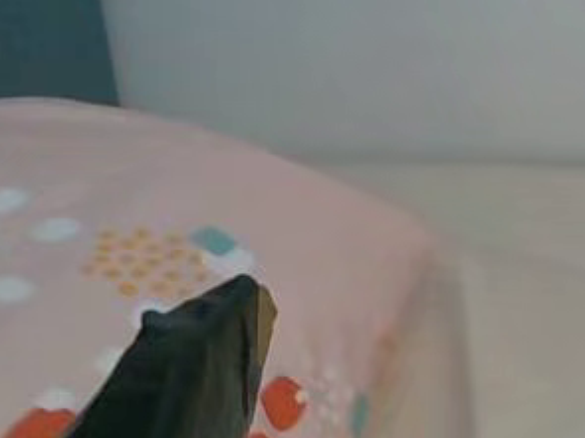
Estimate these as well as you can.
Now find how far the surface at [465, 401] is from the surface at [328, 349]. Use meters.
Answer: 0.149
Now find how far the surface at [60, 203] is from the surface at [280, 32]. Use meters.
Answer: 0.507
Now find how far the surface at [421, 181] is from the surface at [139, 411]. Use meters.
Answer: 0.801
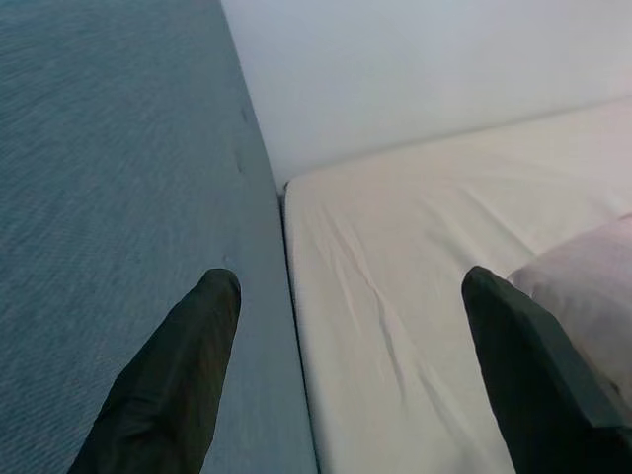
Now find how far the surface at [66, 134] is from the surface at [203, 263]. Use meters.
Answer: 0.127
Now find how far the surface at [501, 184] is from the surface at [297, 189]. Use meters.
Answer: 0.421
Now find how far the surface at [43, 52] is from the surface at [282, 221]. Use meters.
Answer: 0.686
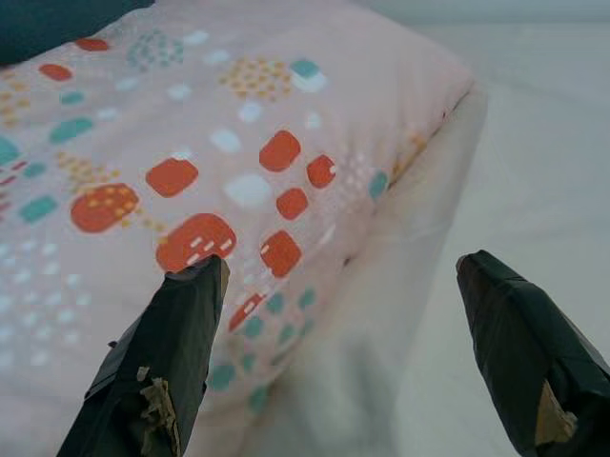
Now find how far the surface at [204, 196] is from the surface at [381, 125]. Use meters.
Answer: 0.176
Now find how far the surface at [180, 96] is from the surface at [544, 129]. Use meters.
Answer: 0.404
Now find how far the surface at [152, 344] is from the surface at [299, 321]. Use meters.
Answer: 0.220
